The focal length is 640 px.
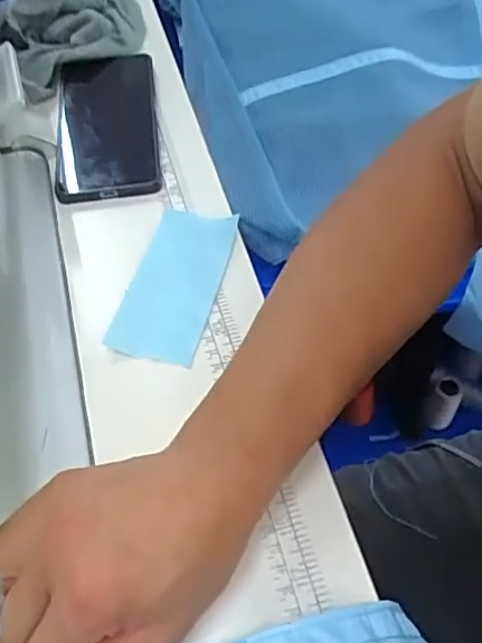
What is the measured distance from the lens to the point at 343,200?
36.8 centimetres

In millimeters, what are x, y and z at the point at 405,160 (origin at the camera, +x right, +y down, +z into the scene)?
(93, -91, 363)

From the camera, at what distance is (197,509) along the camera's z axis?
27.4 cm

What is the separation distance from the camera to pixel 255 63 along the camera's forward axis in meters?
0.93

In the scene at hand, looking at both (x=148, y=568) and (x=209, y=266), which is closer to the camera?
(x=148, y=568)

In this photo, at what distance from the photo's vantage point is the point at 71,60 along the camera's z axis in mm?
538

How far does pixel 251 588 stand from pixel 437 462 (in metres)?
0.24

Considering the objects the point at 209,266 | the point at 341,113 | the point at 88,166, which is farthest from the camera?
the point at 341,113

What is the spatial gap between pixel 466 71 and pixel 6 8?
1.988ft

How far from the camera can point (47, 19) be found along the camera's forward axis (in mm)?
568

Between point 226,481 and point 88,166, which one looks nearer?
point 226,481

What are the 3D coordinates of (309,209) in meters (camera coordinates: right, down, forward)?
(0.084, -0.138, 0.787)

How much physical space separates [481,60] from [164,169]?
60.1cm

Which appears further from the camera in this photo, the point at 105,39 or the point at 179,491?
the point at 105,39

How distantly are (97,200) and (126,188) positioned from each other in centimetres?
2.4

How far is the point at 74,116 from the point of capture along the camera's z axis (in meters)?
0.50

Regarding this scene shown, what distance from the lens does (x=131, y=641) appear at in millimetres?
263

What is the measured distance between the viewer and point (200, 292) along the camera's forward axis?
0.41 meters

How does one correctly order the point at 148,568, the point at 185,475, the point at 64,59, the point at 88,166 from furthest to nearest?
the point at 64,59
the point at 88,166
the point at 185,475
the point at 148,568

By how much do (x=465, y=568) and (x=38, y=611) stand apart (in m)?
0.32

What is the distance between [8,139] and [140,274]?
187 mm

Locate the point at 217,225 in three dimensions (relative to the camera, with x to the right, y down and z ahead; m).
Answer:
(-0.016, -0.066, 0.438)

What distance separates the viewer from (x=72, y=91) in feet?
1.73
